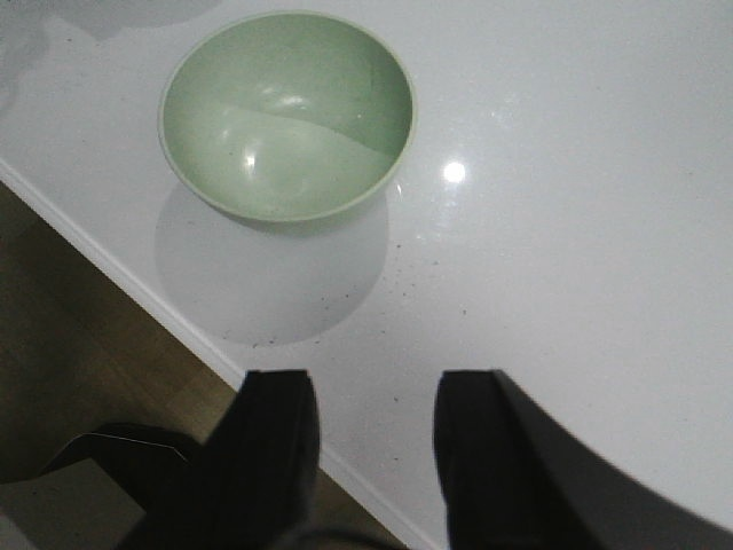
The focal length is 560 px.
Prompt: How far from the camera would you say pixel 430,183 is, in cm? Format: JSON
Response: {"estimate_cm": 35.1}

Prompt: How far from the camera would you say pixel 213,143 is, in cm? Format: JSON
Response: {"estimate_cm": 32.4}

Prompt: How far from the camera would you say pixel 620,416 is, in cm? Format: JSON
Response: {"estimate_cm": 29.7}

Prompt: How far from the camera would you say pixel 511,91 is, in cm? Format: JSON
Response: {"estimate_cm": 38.1}

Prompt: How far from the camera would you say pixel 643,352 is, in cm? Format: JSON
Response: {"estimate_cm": 31.1}

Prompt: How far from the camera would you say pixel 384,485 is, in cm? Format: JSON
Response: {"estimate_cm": 28.2}

